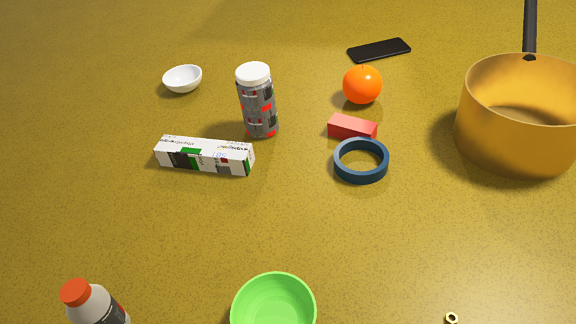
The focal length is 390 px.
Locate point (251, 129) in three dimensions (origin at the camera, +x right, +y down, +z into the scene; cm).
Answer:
(-7.0, -6.1, 73.3)

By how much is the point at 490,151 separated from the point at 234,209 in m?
0.417

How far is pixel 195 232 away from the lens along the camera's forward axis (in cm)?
60.9

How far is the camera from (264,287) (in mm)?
514

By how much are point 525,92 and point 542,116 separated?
5.5 cm

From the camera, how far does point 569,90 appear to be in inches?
25.73

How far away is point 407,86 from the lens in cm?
82.4

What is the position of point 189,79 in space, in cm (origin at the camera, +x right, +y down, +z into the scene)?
(-23.2, -19.6, 91.9)

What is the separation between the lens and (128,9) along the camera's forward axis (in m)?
1.269

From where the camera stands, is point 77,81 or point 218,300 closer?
point 218,300

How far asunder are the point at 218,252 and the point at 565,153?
0.536 m

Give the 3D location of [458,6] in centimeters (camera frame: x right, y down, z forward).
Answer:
(46.4, -42.3, 105.7)

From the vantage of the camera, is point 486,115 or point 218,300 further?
point 486,115

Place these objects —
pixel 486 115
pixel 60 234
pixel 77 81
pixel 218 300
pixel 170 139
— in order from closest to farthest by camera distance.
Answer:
pixel 218 300
pixel 486 115
pixel 60 234
pixel 170 139
pixel 77 81

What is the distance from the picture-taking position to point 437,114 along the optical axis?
75.1cm

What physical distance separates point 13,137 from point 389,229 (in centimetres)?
79.9

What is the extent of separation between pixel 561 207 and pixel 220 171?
0.542 m

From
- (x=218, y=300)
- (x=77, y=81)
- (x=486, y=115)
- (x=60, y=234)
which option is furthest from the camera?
(x=77, y=81)

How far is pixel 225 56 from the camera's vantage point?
3.241ft

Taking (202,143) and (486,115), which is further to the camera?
(202,143)

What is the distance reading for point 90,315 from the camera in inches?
17.50

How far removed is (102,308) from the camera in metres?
0.453

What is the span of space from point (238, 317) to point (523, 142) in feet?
1.542
